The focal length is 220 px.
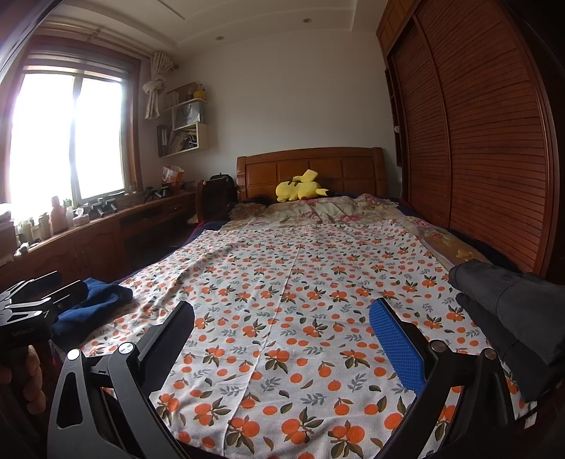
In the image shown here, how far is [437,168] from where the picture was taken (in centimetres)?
101.8

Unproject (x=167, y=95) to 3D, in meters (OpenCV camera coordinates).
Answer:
(-1.406, -1.773, 1.944)

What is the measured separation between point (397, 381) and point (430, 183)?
132.9cm

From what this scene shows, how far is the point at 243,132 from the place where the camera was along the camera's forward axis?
2.119 metres

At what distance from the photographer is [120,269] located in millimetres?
1168

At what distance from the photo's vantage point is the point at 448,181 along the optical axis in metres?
0.902

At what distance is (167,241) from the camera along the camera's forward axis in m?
1.560

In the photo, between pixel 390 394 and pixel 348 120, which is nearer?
pixel 390 394

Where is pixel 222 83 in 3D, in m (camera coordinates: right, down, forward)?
(-0.692, -1.824, 1.967)

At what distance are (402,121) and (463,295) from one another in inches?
64.35

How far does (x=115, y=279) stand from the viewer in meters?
1.116

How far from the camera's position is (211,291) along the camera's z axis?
65.3 centimetres

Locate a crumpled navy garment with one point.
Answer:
[95,300]

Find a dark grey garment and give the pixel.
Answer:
(512,311)

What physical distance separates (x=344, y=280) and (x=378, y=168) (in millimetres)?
1689

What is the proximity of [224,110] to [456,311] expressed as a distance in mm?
2587

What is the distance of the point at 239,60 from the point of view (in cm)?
185.6

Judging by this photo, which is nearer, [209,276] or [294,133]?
[209,276]

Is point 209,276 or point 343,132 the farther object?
point 343,132
